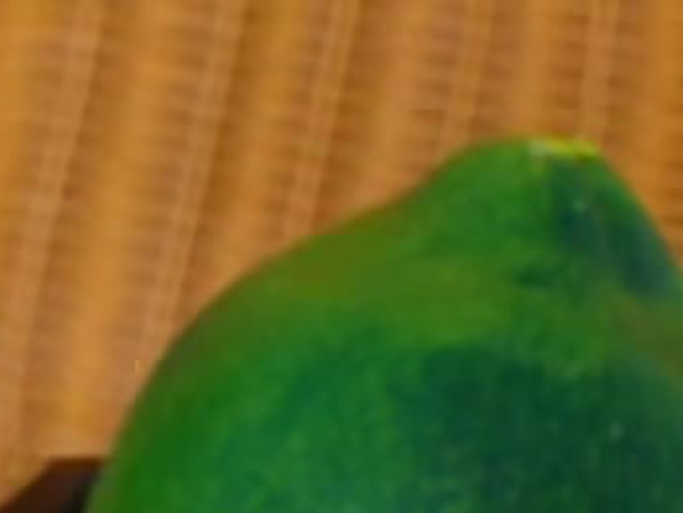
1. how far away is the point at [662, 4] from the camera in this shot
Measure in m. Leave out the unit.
0.242
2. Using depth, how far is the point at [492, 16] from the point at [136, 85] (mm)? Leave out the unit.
74
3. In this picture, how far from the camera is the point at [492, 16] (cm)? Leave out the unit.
24.0
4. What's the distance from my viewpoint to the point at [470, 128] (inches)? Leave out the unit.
9.5
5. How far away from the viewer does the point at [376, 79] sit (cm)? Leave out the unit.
24.0
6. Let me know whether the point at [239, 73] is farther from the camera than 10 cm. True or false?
true
